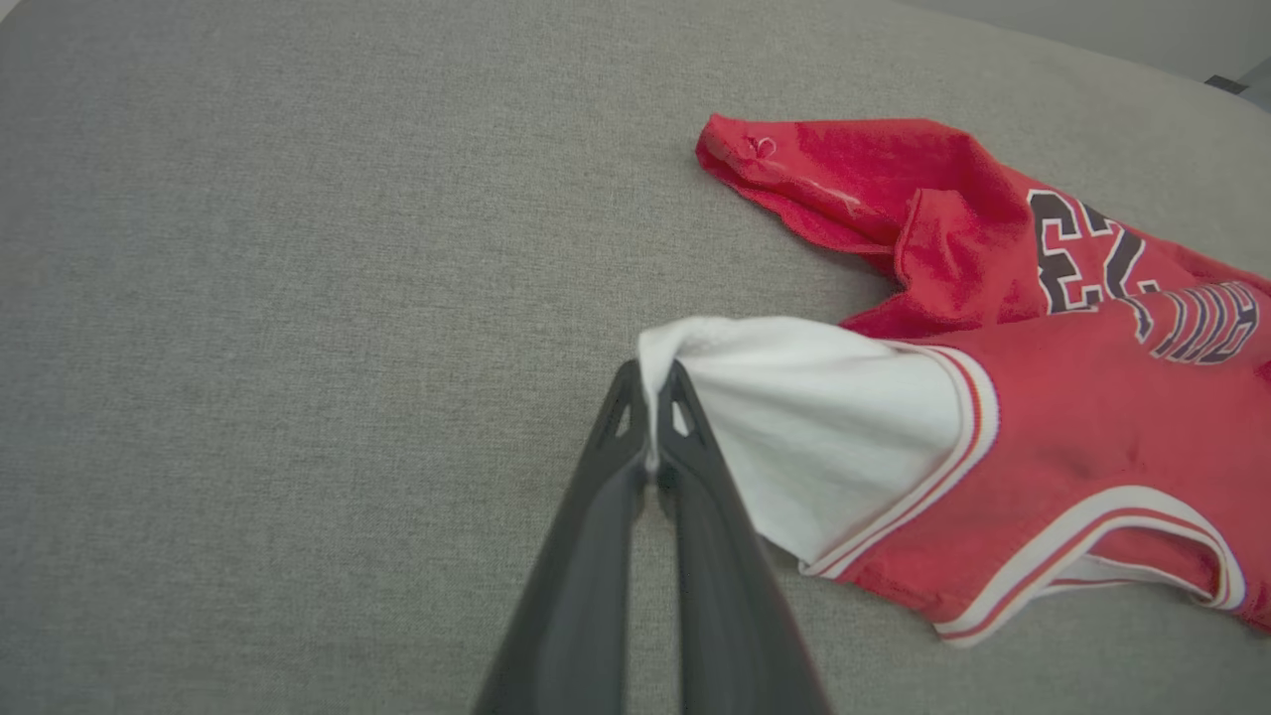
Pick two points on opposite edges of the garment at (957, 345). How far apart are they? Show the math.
Real size ~ 22.6 cm
Opposite edges: (952, 642), (962, 134)
Size in pixels = sqrt((962 - 952)**2 + (642 - 134)**2) = 508 px
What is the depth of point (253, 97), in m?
0.230
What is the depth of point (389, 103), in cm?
23.7
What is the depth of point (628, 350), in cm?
20.7
